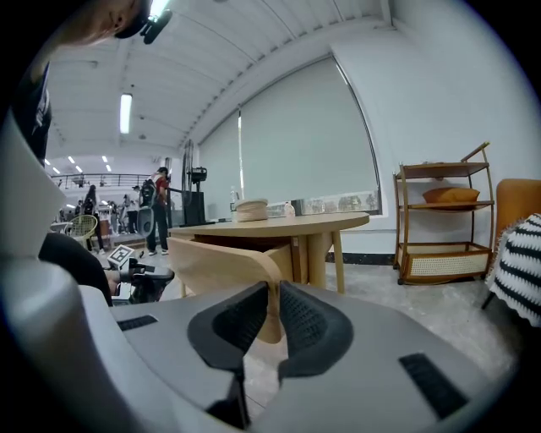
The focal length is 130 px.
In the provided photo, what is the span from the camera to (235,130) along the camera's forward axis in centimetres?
220.0

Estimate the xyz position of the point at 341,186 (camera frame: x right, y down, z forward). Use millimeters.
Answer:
(734, -326, 1260)

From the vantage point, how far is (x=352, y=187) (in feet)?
3.921

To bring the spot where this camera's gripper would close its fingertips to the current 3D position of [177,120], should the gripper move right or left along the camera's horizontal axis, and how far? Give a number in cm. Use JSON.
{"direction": "left", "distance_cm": 243.9}

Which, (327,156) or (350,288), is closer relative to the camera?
(350,288)

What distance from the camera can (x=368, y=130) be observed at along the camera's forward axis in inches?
40.12

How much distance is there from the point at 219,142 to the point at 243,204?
9.098ft

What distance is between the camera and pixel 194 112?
2327mm

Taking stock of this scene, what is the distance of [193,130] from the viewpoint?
272.8 cm

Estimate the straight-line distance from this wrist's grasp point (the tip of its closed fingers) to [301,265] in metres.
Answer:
0.124

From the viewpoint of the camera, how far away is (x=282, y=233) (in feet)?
0.646

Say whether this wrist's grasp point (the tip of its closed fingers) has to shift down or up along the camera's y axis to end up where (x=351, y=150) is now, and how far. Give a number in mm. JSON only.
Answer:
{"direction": "up", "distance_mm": 766}

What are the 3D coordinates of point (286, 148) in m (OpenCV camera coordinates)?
(0.184, -0.918, 1.596)

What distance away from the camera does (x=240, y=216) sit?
24.12 inches

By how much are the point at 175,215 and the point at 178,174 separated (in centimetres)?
278.1

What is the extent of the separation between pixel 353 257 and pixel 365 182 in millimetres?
755

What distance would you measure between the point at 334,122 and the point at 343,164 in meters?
0.539

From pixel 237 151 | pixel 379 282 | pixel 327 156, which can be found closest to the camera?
pixel 379 282

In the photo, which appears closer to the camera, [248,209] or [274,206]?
[248,209]

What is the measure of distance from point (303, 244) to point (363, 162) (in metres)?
1.382

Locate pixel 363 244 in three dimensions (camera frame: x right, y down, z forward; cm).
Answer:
(79.5, 24.7, 99.1)

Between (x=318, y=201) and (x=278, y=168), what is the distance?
69.8cm

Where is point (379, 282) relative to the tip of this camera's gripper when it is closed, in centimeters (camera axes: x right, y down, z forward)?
(75.5, 40.4, 58.2)

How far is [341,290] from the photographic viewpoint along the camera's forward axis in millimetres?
506

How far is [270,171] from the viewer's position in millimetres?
1777

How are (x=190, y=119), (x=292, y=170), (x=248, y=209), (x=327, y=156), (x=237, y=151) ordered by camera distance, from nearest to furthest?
(x=248, y=209) < (x=327, y=156) < (x=292, y=170) < (x=237, y=151) < (x=190, y=119)

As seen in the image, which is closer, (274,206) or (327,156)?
(327,156)
